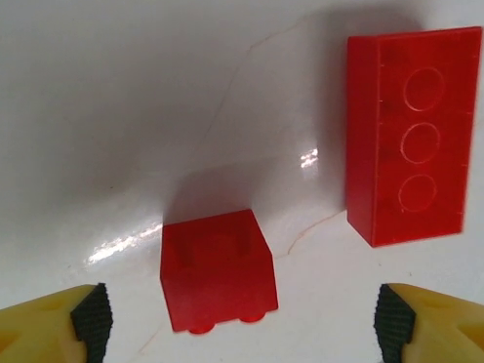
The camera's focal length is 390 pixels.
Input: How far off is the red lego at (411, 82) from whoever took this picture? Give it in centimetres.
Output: Close to 10.8 centimetres.
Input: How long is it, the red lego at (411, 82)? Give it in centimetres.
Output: I'd guess 6.3 centimetres.
